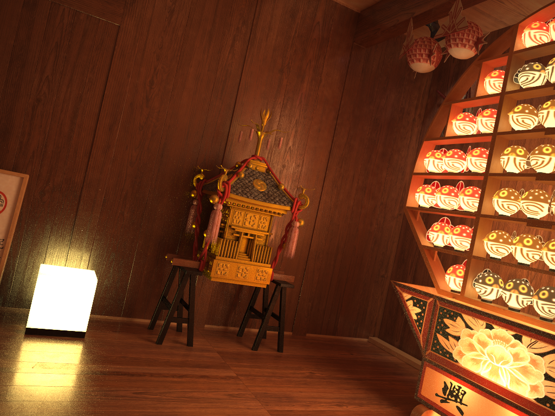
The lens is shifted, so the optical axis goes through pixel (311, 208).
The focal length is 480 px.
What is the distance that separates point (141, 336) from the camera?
2.79 m

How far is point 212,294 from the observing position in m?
3.32

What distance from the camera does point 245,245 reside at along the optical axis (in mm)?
2955

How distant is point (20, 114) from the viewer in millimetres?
2725

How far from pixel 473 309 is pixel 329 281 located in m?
1.61

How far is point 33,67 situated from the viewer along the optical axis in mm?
2739

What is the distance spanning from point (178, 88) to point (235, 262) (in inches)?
47.7

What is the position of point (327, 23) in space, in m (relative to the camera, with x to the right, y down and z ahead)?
(0.12, -1.38, 3.59)

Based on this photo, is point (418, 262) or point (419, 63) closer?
point (419, 63)

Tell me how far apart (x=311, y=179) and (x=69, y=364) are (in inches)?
80.3

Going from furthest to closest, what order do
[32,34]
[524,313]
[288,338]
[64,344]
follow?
[288,338] > [32,34] > [64,344] > [524,313]

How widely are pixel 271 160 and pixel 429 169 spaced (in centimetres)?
114

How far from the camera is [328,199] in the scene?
12.1ft

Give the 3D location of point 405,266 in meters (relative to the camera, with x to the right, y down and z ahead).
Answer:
(0.76, 0.48, 3.89)

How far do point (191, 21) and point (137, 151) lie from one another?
0.92 metres

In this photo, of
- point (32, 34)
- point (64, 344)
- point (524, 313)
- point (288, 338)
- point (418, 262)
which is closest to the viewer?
point (524, 313)

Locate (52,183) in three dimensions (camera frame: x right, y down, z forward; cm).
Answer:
(-153, -14, 282)

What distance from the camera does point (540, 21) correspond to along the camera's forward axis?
98.9 inches

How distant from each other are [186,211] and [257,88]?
993 millimetres

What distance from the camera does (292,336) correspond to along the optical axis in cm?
356

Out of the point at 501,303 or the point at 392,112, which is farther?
the point at 392,112

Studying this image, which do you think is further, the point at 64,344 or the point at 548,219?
the point at 548,219

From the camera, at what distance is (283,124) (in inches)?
137
